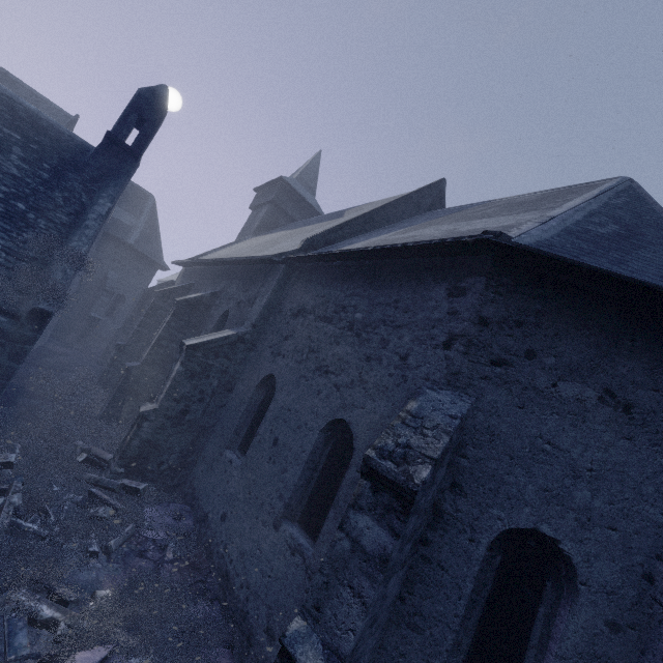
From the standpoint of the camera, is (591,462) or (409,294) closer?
(591,462)

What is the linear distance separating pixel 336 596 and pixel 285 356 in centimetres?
515

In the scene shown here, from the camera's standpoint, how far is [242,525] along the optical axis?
6.32 meters

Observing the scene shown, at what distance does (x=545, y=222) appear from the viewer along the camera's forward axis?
18.1ft

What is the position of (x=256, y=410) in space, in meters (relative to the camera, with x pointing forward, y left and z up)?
(8.16, 1.85, -1.95)

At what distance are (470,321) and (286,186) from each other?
20.6 m

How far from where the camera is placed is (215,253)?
63.1 feet

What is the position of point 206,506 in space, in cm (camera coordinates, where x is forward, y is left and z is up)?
(751, 283, -395)

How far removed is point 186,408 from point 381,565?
6.74 m

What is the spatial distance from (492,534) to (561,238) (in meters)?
4.41

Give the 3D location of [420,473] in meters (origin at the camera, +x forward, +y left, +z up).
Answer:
(3.44, -0.92, -1.48)

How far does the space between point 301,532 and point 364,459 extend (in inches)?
109

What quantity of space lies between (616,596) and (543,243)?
4505mm

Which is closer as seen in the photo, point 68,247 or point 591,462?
point 591,462

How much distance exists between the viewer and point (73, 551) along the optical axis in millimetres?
5340

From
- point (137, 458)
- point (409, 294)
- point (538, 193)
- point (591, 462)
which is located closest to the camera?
point (591, 462)

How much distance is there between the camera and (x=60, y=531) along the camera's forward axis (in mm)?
5906

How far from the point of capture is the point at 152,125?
45.8ft

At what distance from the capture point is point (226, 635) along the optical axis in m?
5.26

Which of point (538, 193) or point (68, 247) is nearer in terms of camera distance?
point (538, 193)

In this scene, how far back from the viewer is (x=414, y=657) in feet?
13.0

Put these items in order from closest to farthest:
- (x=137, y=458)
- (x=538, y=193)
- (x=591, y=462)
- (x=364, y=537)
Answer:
1. (x=364, y=537)
2. (x=591, y=462)
3. (x=137, y=458)
4. (x=538, y=193)

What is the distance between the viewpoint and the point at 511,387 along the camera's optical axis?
14.7ft
